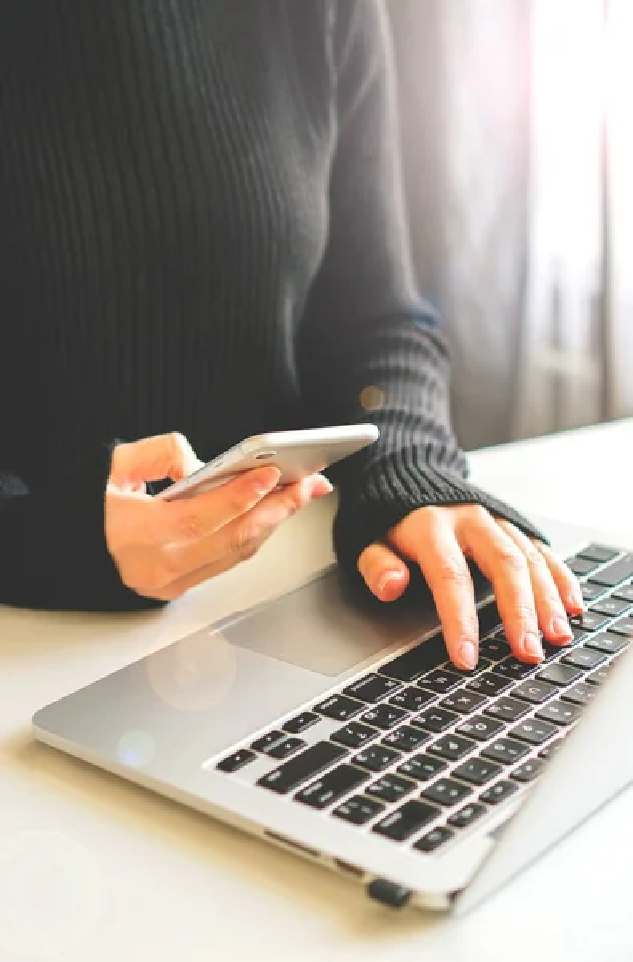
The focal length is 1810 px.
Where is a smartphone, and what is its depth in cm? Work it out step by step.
Location: (279, 456)
Edge pixels: (157, 494), (378, 432)
Size in the image = √((378 - 157)² + (494 - 432)²) = 230 px
Physical size ≈ 11.8 cm
Depth = focal length × physical size / size in the image = 1810 × 11.8 / 230 = 92.9 cm
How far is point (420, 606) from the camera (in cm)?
99.1
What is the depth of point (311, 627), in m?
0.966
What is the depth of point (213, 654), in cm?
93.3
